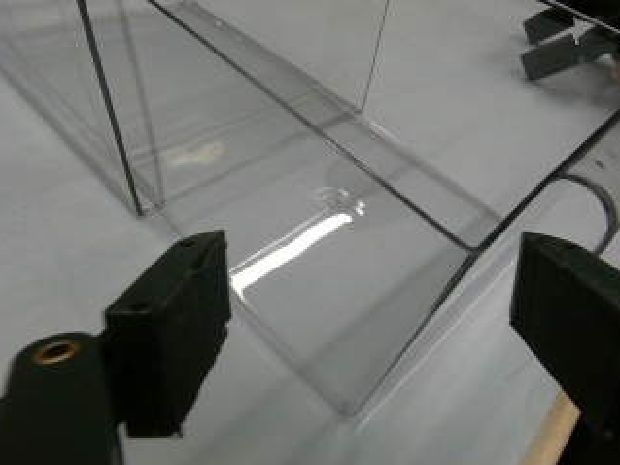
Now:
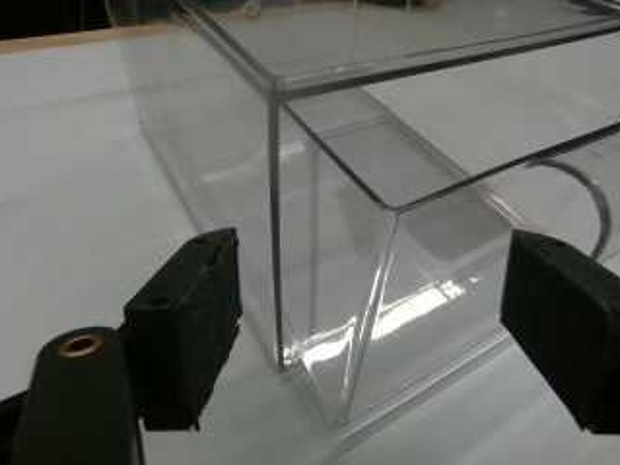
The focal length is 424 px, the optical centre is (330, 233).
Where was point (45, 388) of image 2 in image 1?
on the gripper
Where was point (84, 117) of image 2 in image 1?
out of view
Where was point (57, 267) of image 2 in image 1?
out of view
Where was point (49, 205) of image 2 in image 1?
out of view
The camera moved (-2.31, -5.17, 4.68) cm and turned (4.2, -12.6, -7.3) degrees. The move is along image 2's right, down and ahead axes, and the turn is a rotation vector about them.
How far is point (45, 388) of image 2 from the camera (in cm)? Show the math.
Same point in image 1: it moves with the camera, so can't triangulate
Depth by eye ~ 5.7 cm
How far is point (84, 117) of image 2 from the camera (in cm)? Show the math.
Same point in image 1: out of view, so can't triangulate
Depth by eye ~ 26.5 cm
